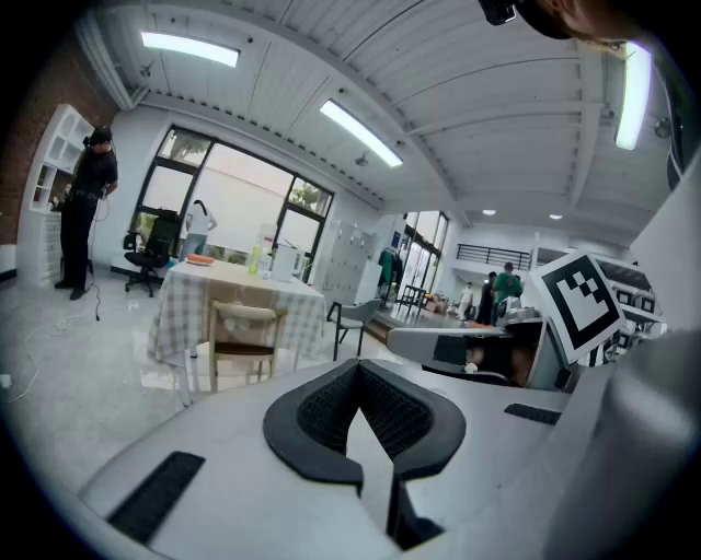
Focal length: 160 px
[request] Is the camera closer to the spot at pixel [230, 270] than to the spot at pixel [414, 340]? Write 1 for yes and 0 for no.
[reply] 0
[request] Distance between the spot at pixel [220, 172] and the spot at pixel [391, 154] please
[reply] 289.6 centimeters
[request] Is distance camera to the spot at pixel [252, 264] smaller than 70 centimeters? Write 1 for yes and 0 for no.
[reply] 0
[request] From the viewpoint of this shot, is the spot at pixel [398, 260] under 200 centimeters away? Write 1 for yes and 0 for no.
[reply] 0
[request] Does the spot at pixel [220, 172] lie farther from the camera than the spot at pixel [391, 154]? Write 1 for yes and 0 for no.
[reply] 1
